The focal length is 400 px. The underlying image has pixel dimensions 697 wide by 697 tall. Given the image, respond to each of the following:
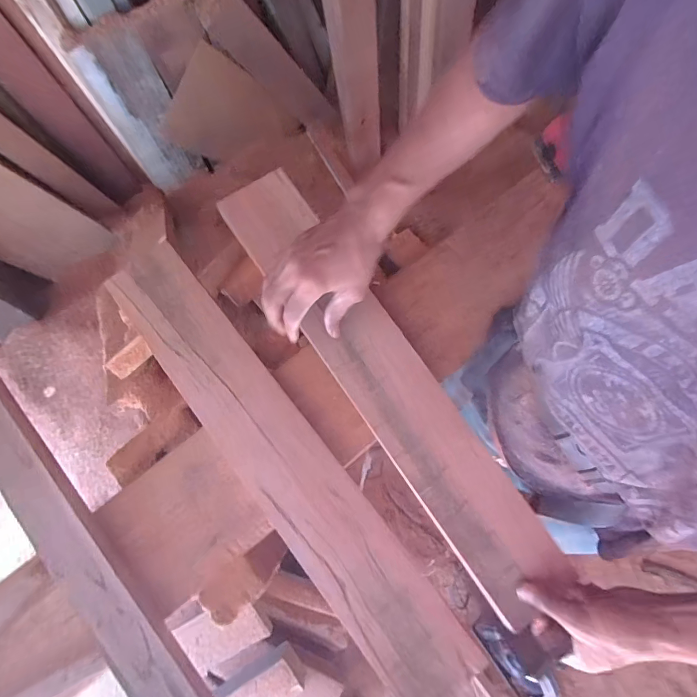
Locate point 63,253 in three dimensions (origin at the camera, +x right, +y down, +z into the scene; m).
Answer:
(-0.733, -0.244, 1.024)

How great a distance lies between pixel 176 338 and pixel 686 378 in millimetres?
500

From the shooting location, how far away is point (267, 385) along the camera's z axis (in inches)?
19.89

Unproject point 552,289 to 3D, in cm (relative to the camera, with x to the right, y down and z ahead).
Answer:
(14.5, -4.2, 28.3)

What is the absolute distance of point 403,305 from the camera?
0.546m

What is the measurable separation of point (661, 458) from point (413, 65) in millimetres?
1280

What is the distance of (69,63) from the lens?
2.755ft

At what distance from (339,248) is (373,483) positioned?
0.925 meters

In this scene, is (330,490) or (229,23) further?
(229,23)

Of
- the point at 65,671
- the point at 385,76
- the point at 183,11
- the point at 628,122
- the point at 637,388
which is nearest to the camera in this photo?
the point at 628,122

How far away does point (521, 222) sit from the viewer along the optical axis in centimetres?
58.0

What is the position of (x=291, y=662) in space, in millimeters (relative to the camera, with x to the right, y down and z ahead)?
(-120, 658, 834)

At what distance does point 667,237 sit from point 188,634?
988 mm

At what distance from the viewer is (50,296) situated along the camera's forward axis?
103.7 cm

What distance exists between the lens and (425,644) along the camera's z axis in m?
0.428

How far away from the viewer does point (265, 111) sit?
1174 mm

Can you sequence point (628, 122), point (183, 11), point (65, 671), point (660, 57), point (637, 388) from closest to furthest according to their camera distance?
point (660, 57) → point (628, 122) → point (637, 388) → point (65, 671) → point (183, 11)

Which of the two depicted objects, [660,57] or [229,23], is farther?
[229,23]

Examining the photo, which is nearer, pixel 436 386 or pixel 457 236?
pixel 436 386

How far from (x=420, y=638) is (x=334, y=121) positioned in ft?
4.532

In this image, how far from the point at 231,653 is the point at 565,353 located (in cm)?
90.0

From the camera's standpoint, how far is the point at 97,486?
3.384 ft

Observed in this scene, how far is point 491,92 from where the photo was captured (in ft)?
1.064
